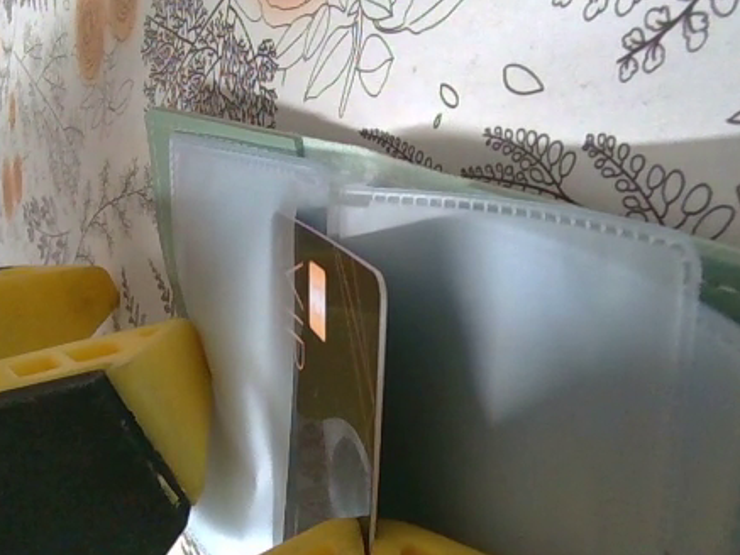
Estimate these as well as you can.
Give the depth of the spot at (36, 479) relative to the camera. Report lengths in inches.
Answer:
4.3 in
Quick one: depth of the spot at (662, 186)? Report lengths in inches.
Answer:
2.8 in
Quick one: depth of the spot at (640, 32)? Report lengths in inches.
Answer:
2.8 in
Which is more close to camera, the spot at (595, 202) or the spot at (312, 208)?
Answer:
The spot at (595, 202)
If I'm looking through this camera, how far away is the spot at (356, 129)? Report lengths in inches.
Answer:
4.4 in
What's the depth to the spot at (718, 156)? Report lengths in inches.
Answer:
2.6 in
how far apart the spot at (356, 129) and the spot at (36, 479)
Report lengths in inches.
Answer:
3.1 in
